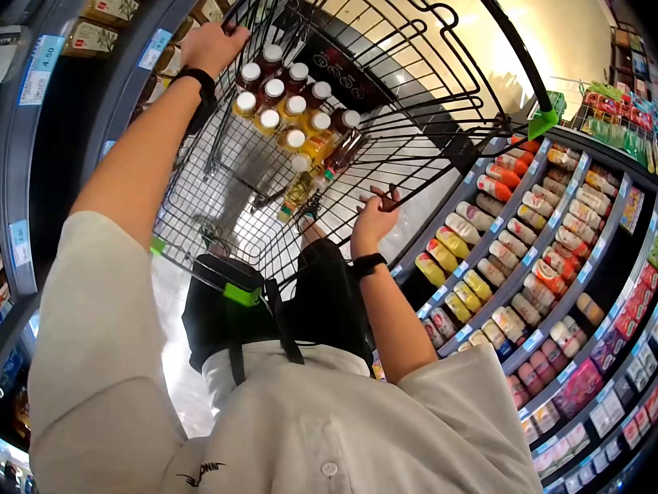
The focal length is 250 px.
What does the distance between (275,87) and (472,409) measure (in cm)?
63.6

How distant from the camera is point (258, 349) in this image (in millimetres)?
502

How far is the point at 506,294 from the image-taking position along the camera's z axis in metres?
0.881

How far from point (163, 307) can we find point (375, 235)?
1773 millimetres

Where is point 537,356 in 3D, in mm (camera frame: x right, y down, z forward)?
(878, 451, 708)

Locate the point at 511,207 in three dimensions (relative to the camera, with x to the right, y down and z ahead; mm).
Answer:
(888, -189, 986)

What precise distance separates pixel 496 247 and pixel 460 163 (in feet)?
2.045

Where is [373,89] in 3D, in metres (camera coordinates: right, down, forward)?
(0.105, -0.354, 0.488)

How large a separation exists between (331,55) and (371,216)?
1.182 feet

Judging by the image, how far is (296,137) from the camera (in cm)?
51.0

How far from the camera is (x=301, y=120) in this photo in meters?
0.560

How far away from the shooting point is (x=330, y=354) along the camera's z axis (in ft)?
1.721

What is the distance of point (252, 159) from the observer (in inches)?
27.27

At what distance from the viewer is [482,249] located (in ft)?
3.521

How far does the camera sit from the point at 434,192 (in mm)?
1443

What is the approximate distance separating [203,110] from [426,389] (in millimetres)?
474

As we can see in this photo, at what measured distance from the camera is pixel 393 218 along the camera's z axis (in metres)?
0.474

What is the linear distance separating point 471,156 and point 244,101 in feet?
4.663
